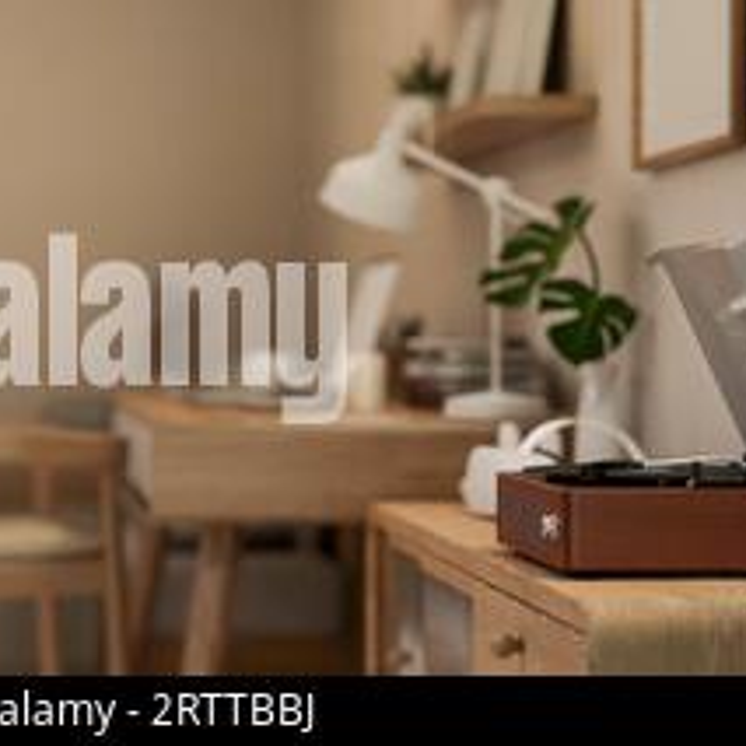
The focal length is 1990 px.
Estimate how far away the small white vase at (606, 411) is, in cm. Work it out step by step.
Edge pixels: (603, 361), (599, 460)
Actual size ~ 11.3 cm
Size in the image = sqrt((603 - 599)**2 + (460 - 361)**2) = 99 px
Distance from the camera = focal length * actual size / size in the image = 1990 * 11.3 / 99 = 227.1 cm
